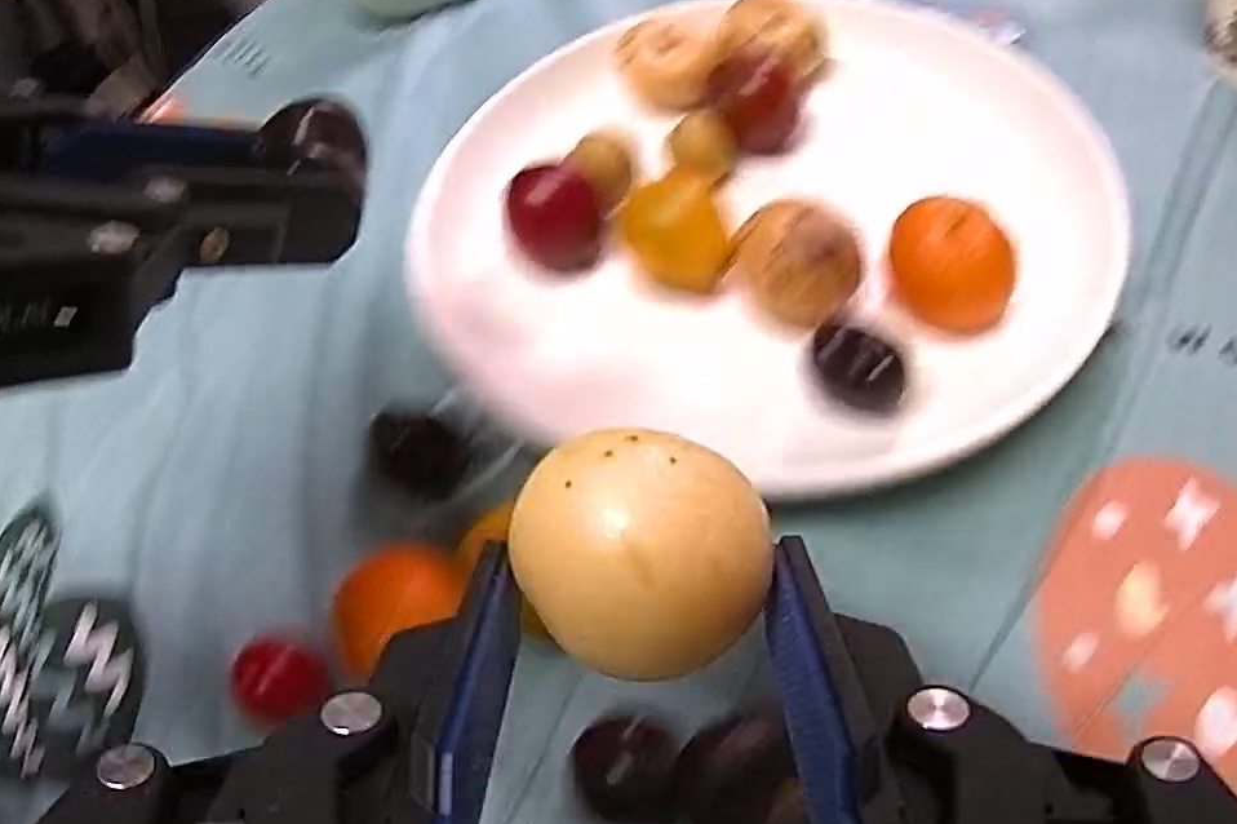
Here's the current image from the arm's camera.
Quick check: width of the yellow fruit in mm? Just the number. 36
How far from the camera would you say the yellow fruit is in mm? Just the number. 98
